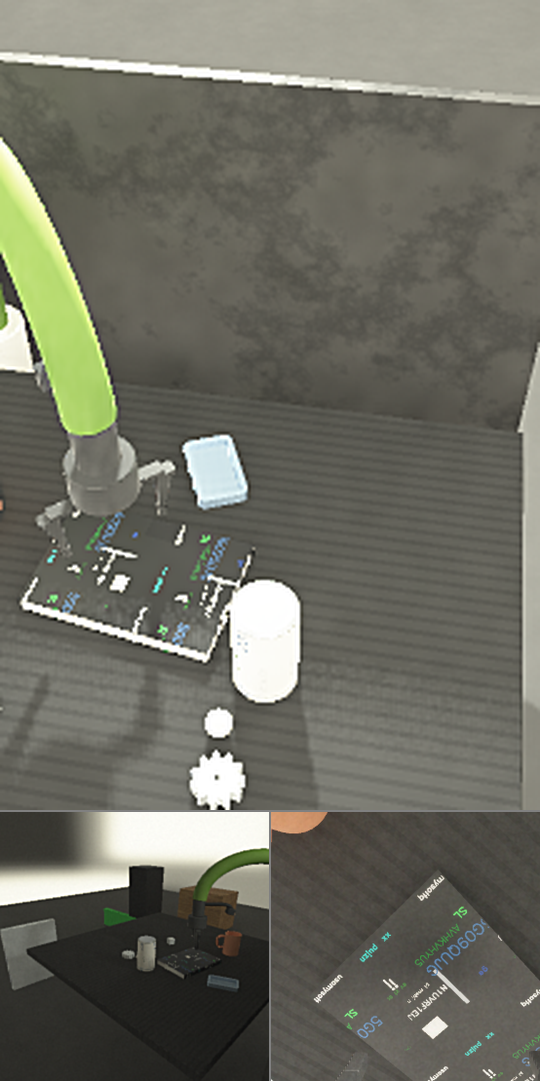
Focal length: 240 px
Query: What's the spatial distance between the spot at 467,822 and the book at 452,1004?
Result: My estimate is 15.0 centimeters.
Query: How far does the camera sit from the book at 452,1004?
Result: 20.4 centimeters.
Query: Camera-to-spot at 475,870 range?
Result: I'd estimate 18.7 centimeters.
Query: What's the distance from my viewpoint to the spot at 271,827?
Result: Estimated at 17.7 centimeters.
